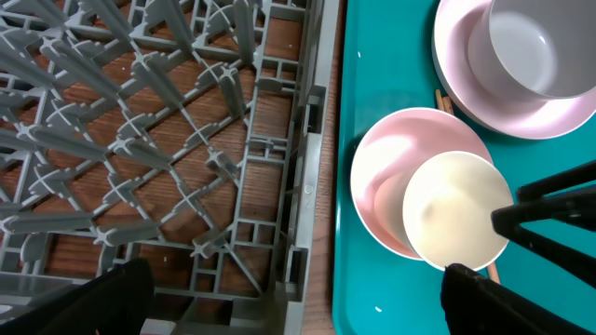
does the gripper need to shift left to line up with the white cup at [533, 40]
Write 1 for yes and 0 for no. 0
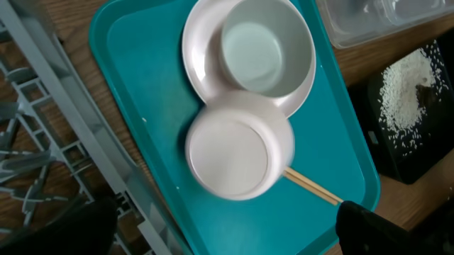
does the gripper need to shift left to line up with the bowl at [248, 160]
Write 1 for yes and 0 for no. 0
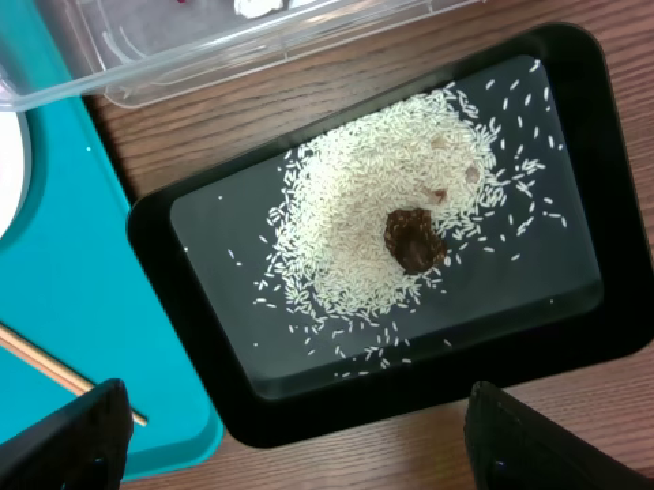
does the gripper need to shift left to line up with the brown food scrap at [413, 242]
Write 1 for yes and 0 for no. 0
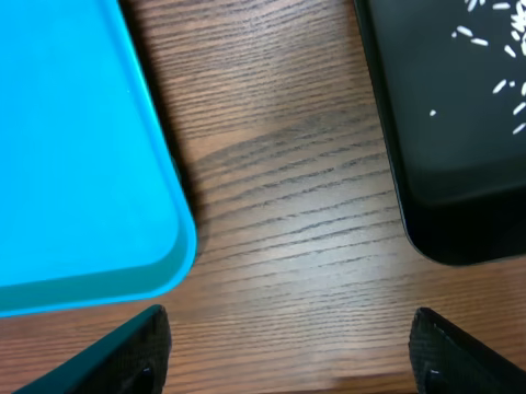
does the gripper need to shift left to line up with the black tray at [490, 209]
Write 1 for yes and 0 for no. 0
